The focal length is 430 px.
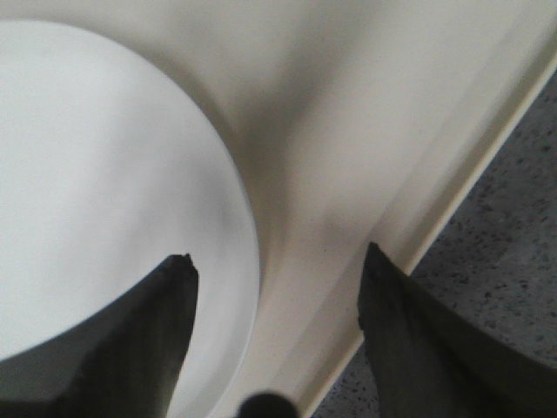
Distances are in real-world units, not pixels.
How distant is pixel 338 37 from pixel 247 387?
0.145 meters

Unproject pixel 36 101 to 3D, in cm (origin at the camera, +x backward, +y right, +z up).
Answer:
(-18.1, -10.2, 3.7)

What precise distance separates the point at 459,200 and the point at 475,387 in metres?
0.107

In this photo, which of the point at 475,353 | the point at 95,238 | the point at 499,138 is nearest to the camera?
the point at 475,353

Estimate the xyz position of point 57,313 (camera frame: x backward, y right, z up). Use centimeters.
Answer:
(-18.6, -9.6, -5.3)

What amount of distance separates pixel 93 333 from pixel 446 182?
0.132m

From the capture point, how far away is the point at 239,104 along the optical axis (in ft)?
0.565

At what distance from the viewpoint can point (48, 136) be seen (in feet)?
0.597

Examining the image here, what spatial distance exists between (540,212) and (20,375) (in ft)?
0.556

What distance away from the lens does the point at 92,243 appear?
7.18 inches

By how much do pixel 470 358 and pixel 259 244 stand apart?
4.33 inches

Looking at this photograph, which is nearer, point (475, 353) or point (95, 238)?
point (475, 353)

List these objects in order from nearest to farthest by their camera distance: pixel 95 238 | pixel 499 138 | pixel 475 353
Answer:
1. pixel 475 353
2. pixel 499 138
3. pixel 95 238

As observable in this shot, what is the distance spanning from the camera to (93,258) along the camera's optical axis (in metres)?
0.183

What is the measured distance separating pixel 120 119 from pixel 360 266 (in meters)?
0.114

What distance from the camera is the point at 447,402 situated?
7.3 centimetres

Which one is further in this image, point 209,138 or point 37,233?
point 37,233

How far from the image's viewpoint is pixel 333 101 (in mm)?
167

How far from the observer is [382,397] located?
105 mm

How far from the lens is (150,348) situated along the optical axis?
0.306ft

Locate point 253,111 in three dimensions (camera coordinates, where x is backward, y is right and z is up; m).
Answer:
(-0.172, -0.010, 0.032)

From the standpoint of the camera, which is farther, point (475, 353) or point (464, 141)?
point (464, 141)

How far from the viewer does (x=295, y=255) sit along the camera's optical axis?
17.3 centimetres
